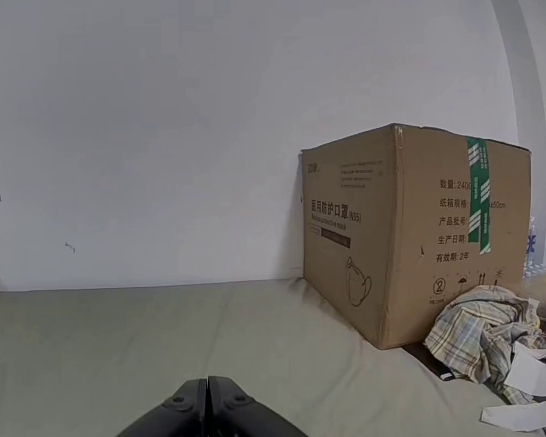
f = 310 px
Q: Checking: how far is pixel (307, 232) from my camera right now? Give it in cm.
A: 117.2 cm
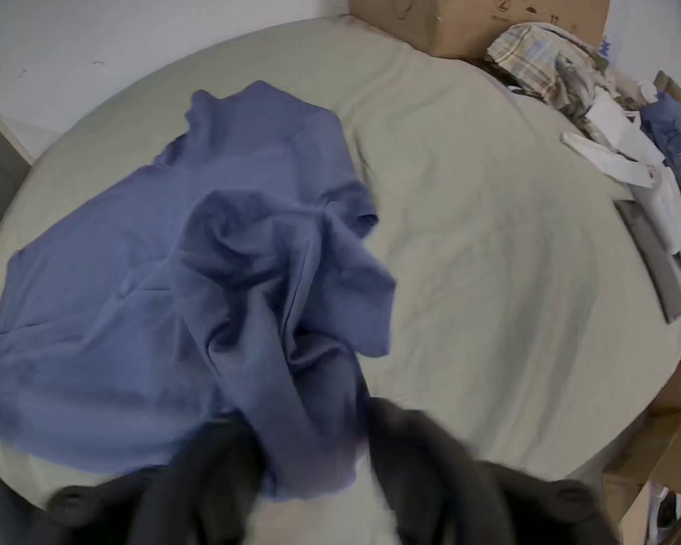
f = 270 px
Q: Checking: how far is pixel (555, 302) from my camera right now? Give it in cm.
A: 16.4 cm
